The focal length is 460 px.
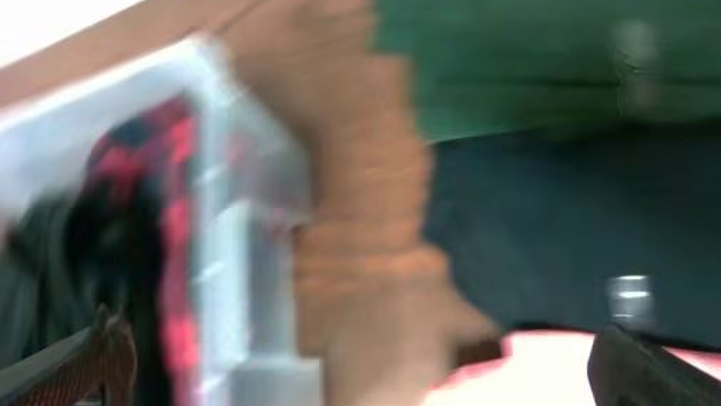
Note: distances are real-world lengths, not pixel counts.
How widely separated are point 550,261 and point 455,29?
15.8 cm

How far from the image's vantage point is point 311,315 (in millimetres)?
344

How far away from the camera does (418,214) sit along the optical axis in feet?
1.08

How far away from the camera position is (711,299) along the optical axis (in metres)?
0.23

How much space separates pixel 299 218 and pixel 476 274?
0.446 ft

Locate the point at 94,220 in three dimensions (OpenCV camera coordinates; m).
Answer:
(-0.179, 0.011, 0.310)

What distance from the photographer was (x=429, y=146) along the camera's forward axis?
1.041ft

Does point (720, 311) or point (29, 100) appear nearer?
point (720, 311)

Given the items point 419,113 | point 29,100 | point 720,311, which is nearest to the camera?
point 720,311

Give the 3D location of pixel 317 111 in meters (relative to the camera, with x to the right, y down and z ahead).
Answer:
(-0.036, -0.076, 0.381)

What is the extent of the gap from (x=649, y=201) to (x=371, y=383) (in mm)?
204

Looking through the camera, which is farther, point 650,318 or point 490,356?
point 490,356

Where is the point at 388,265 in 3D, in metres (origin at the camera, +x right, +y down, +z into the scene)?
(0.020, 0.044, 0.329)

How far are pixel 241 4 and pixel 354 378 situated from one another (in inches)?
13.95

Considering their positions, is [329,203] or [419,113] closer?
[419,113]

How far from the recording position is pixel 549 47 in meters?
0.28

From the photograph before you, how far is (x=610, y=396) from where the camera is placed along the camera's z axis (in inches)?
3.62

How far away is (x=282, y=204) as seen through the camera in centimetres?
31.6

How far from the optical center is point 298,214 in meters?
0.34

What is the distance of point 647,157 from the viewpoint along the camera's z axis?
252 mm

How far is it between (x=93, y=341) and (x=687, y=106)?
29.7 centimetres

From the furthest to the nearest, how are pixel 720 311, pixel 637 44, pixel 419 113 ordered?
pixel 419 113 > pixel 637 44 > pixel 720 311

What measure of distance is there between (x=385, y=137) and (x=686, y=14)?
7.83 inches
